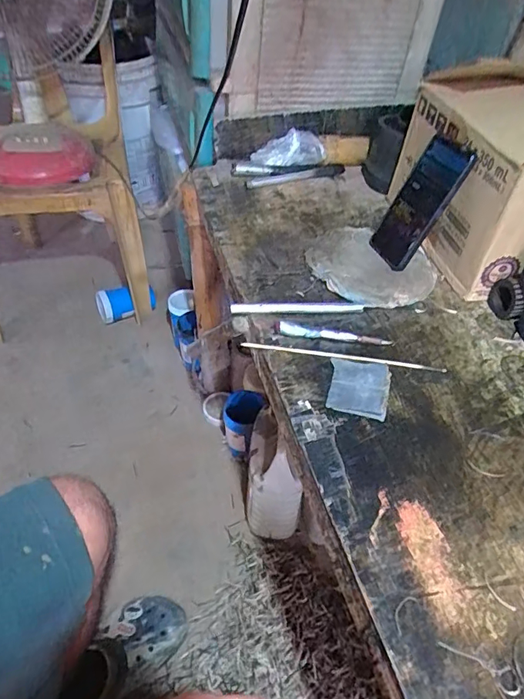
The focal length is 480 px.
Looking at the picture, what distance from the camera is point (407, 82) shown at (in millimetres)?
881

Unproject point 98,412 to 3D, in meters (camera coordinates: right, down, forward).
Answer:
(-0.378, 0.145, 1.104)

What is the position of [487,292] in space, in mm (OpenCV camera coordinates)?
(291, -74, 619)

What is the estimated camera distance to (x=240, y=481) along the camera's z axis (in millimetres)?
1008

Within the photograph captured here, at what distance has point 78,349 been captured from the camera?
1219 mm

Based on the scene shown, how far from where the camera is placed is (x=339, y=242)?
68.0 cm

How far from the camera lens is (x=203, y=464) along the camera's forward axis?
1.028 meters

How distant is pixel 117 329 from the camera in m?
1.293

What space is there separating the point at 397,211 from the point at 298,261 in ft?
0.483

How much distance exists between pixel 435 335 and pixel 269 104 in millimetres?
514

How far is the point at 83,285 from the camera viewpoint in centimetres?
143.3

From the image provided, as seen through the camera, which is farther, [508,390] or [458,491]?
[508,390]

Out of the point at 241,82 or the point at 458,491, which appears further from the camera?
the point at 241,82

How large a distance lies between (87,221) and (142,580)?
1.133 meters

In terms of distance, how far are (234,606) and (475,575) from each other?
0.565 m

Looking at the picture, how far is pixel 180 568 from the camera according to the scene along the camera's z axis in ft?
2.847

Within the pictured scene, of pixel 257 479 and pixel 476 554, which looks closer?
pixel 476 554

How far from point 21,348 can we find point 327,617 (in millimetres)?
963

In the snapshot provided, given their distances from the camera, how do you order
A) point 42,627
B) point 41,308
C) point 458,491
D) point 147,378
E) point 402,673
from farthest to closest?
point 41,308, point 147,378, point 458,491, point 42,627, point 402,673

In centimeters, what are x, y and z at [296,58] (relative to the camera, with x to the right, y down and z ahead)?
(5.7, -48.7, 80.2)

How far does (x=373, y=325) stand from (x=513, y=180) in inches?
8.45

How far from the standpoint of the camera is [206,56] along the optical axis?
0.764 meters

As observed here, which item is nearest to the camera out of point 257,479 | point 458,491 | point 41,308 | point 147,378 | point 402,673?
point 402,673
